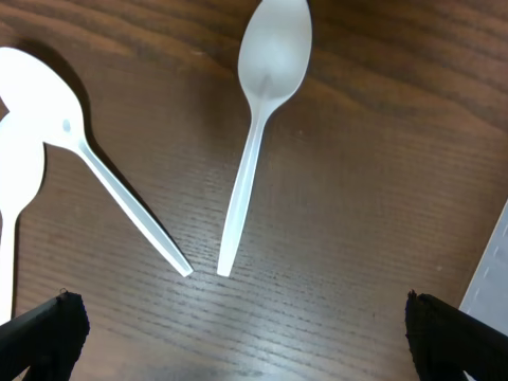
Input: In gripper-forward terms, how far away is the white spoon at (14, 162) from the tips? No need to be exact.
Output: Roughly 13cm ahead of the tips.
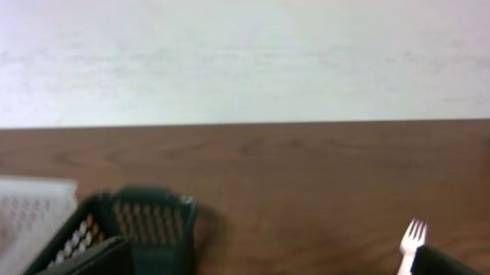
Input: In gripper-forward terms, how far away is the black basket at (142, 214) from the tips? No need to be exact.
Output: Roughly 20cm ahead of the tips.
